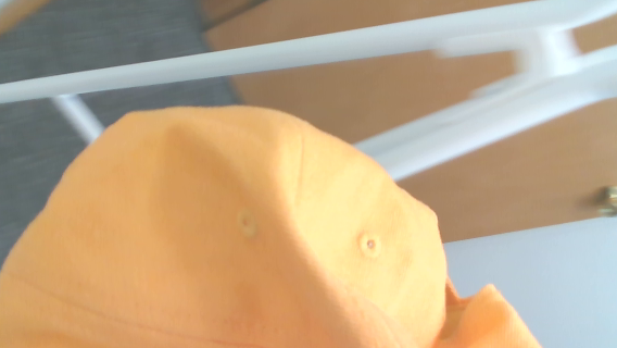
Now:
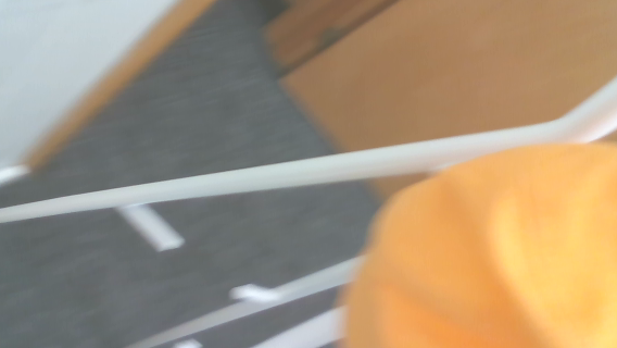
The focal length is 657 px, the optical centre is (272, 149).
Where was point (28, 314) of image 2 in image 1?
out of view
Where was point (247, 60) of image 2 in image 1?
[176, 6]
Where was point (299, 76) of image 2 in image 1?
[227, 31]
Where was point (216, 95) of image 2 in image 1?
[141, 36]
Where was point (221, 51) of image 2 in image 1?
out of view
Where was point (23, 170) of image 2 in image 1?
out of view
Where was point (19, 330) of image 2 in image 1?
out of view
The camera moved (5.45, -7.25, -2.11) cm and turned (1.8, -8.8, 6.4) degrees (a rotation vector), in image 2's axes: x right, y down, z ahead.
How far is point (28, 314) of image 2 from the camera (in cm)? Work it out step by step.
In image 1: out of view, so can't triangulate
Depth by eye ≈ 139.4 cm
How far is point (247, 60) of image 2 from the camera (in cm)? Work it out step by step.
In image 1: (176, 6)
Lens distortion: small
Corrected for the turn = (176, 6) rotated by (-1.8, 8.8, -6.4) degrees = (264, 35)
Disparity in y = 35 - 60 = -25 px
Pixels from centre = 35 - 149 = -114 px
Depth = (focal length * move down - pixels from centre * move ahead) / disparity = (657 * (-7.25) - (-114) * (-2.11)) / (-25) = (-4763.25 - 240.54) / (-25) = -5003.79 / (-25) = 200.2 cm
